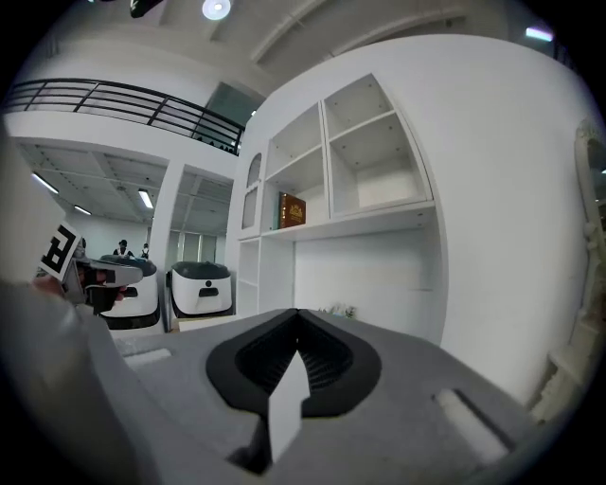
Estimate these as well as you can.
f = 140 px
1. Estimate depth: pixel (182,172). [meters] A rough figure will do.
1.47 meters
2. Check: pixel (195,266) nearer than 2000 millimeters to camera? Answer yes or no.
Yes
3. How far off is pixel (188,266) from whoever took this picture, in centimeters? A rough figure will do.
102 centimeters
